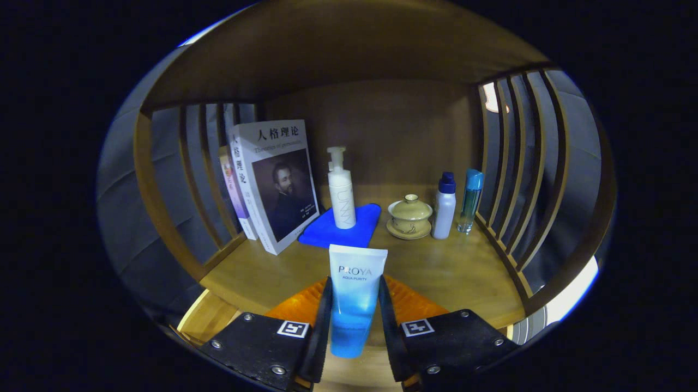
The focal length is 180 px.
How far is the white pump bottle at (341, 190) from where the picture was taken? The depth is 32.3cm.
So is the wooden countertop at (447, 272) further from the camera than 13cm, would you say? yep
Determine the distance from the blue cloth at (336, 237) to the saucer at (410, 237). It's about 13.5cm.
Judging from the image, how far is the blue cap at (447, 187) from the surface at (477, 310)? Close to 22.5cm.
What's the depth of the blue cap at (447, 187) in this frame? Around 26.6cm.
